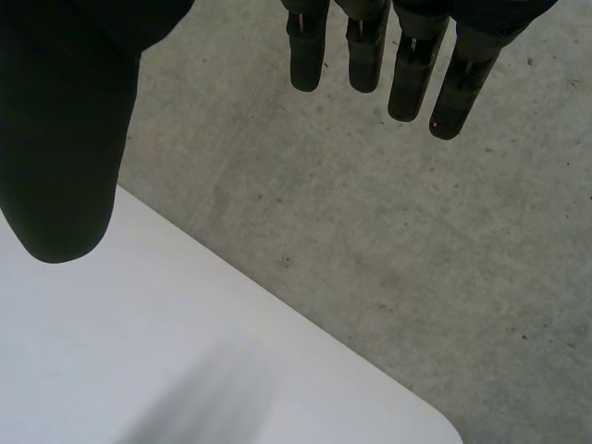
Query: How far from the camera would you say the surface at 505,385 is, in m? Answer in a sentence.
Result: The camera is separated from the surface at 505,385 by 0.661 m.
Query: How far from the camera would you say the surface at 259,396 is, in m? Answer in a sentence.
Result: The camera is separated from the surface at 259,396 by 0.449 m.
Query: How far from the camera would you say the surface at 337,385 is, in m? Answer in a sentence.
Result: The camera is separated from the surface at 337,385 by 0.572 m.
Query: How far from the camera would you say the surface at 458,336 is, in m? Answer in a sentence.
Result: The camera is separated from the surface at 458,336 by 0.669 m.
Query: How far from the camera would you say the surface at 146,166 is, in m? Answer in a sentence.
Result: The camera is separated from the surface at 146,166 by 0.766 m.
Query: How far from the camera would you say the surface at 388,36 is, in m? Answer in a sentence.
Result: The camera is separated from the surface at 388,36 by 0.637 m.
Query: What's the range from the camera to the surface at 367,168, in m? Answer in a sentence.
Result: As far as I can tell, the surface at 367,168 is 0.669 m from the camera.
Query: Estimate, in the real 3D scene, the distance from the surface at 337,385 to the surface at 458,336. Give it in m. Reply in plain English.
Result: Straight-line distance, the surface at 337,385 to the surface at 458,336: 0.259 m.
